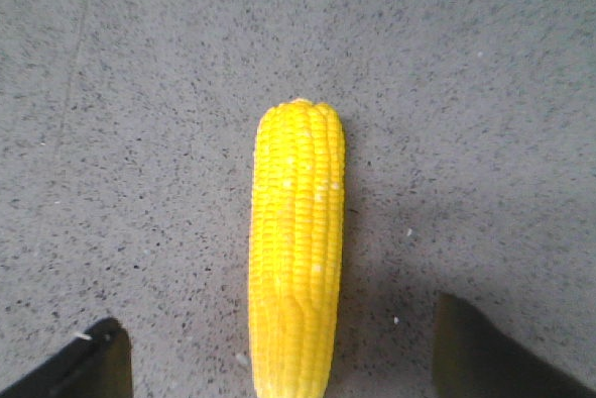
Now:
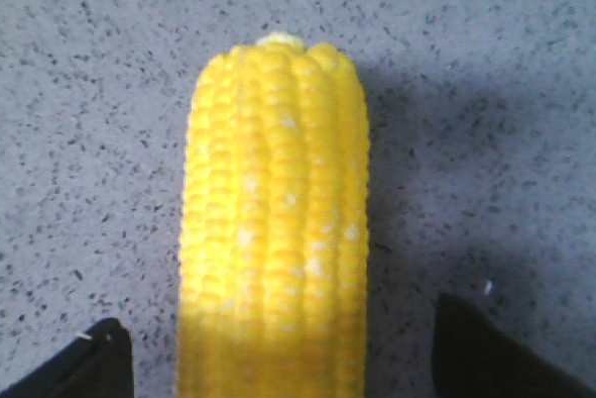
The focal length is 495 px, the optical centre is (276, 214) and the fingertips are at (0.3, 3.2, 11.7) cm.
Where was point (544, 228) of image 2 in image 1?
[439, 202]
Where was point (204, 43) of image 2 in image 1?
[257, 105]
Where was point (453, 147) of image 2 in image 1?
[391, 160]
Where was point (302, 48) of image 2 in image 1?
[312, 104]
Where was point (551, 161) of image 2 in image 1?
[443, 168]
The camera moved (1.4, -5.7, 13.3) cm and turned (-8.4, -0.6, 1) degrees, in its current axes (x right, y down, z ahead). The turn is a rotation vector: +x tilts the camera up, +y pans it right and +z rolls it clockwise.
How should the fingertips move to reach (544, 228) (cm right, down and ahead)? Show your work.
Same point in image 1: (439, 202)
Lens distortion: small
Without the rotation = (439, 202) rotated by (8.4, 0.6, -1) degrees = (446, 125)
Disparity in y = 125 - 228 = -103 px
Pixels from centre = 125 - 214 = -89 px
Depth = (focal length × move down - pixels from centre × move ahead) / disparity = (495 × (-5.7) - (-89) × 13.3) / (-103) = (-2821.5 - (-1183.7)) / (-103) = -1637.8 / (-103) = 15.9 cm
Right of the camera = (x - centre x) × depth / focal length = (544 - 276) × 15.9 / 495 = 8.6 cm
Down from the camera = (y - centre y) × depth / focal length = (228 - 214) × 15.9 / 495 = 0.4 cm
From the fingertips = (right, down, depth) - fingertips = (8.6, 0.4, 15.9) - (0.3, 3.2, 11.7) = (8.3, -2.8, 4.2) cm
Between the fingers? no
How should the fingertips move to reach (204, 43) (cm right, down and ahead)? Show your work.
Same point in image 1: (257, 105)
Lens distortion: small
Without the rotation = (257, 105) rotated by (8.4, 0.6, -1) degrees = (259, 26)
Disparity in x = 259 - 204 = 55 px
Pixels from centre = 259 - 276 = -17 px
Depth = (focal length × move right - pixels from centre × move ahead) / disparity = (495 × 1.4 - (-17) × 13.3) / 55 = (693 - (-226.1)) / 55 = 919.1 / 55 = 16.7 cm
Right of the camera = (x - centre x) × depth / focal length = (204 - 276) × 16.7 / 495 = -2.4 cm
Down from the camera = (y - centre y) × depth / focal length = (43 - 214) × 16.7 / 495 = -5.8 cm
From the fingertips = (right, down, depth) - fingertips = (-2.4, -5.8, 16.7) - (0.3, 3.2, 11.7) = (-2.7, -9.0, 5.0) cm
Between the fingers? no
